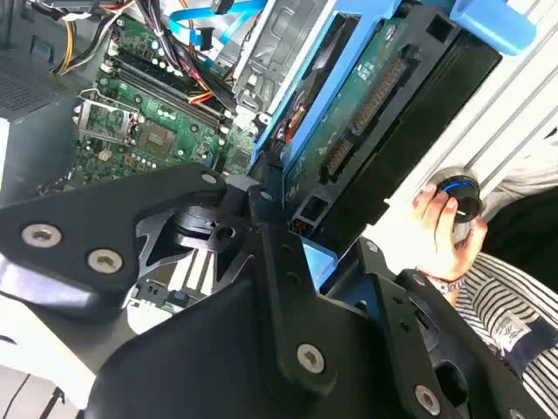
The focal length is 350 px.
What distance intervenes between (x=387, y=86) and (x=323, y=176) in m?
0.034

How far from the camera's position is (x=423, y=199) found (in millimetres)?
475

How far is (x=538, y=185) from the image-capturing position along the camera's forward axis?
0.674m

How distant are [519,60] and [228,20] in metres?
0.345

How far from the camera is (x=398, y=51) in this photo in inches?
3.96

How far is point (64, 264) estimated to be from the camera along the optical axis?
0.061 meters

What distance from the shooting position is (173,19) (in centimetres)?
27.4

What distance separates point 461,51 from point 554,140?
0.697m

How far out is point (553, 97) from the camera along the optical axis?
0.427 m

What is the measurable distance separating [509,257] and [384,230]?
371mm

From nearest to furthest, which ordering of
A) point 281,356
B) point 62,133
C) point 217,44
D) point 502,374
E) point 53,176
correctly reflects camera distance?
1. point 281,356
2. point 502,374
3. point 217,44
4. point 62,133
5. point 53,176

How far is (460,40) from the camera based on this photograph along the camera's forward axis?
0.094 meters

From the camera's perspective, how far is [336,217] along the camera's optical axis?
0.406ft

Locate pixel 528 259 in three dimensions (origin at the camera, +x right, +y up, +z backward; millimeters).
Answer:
(507, -104, -690)

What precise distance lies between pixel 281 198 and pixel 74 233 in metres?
0.074

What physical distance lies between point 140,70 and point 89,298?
1.263 feet

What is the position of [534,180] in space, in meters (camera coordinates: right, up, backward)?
(0.502, 0.054, -0.669)

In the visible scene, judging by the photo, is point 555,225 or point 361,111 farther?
point 555,225

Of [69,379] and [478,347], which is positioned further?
[478,347]

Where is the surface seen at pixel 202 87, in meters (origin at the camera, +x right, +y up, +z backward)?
(-0.081, 0.130, -0.375)

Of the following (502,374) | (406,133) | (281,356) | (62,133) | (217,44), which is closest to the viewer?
(281,356)

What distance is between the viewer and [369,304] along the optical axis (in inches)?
3.70

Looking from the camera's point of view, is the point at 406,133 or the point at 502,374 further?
the point at 406,133
